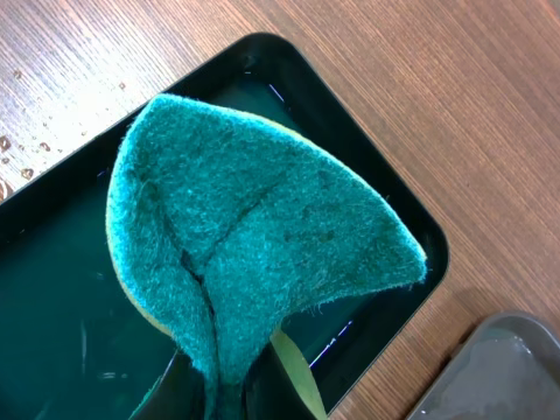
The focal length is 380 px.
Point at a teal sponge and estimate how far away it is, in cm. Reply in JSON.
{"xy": [254, 233], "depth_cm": 8.4}
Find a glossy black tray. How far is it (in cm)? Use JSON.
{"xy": [2, 334], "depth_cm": 20.1}
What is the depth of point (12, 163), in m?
0.218
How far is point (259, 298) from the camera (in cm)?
8.2
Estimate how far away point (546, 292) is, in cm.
29.3
